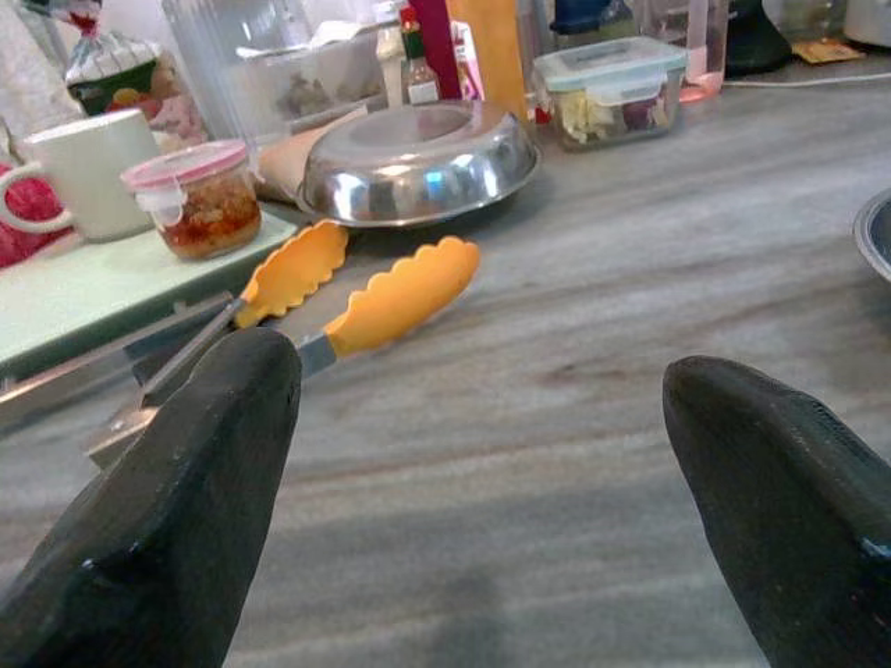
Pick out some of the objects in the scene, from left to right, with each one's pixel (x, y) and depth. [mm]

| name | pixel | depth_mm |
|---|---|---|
| red cloth | [32, 199] | 422 |
| white mug | [84, 160] | 406 |
| small plastic food container | [202, 201] | 337 |
| clear plastic bin | [249, 80] | 611 |
| small sauce bottle | [390, 52] | 538 |
| orange kitchen tongs | [396, 301] | 247 |
| silver metal bowl | [405, 166] | 334 |
| small sauce bottle | [421, 84] | 510 |
| red cloth | [433, 17] | 504 |
| small plastic food container | [625, 88] | 402 |
| clear plastic pitcher | [700, 27] | 491 |

